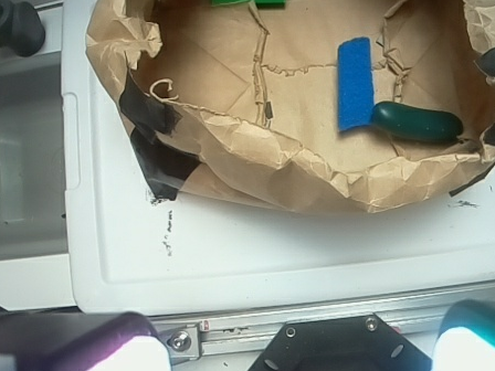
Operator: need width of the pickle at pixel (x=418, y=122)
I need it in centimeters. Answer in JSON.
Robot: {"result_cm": 2.4}
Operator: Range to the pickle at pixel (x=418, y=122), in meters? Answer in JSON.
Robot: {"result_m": 0.271}
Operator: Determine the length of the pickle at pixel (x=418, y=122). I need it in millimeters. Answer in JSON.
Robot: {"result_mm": 70}
